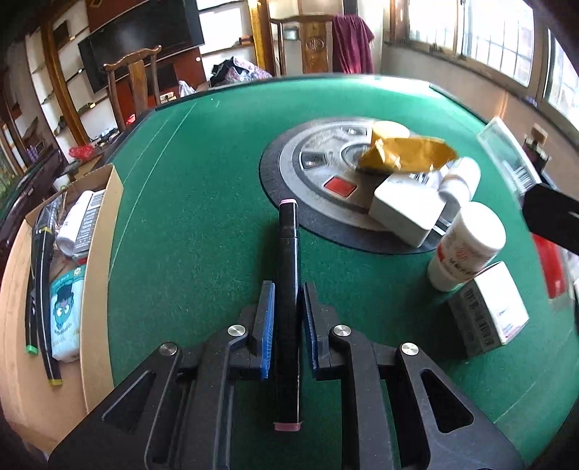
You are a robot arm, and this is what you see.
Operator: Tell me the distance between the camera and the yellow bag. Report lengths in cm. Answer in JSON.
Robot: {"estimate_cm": 14.6}
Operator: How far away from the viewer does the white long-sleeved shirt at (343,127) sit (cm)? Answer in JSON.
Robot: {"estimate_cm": null}
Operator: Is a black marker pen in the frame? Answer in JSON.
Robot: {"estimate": true}
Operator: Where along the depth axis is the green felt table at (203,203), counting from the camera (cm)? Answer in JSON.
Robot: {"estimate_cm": 19.1}
